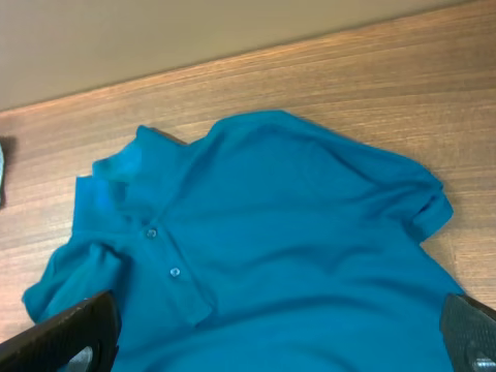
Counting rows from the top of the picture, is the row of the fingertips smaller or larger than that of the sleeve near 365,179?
Larger.

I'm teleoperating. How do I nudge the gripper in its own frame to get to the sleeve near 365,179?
9 centimeters to the right, 8 centimeters down, 27 centimeters forward.

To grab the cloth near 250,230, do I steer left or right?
Left.

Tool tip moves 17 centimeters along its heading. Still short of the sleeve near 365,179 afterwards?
Yes.

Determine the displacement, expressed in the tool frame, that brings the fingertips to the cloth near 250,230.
5 centimeters to the left, 15 centimeters down, 27 centimeters forward.

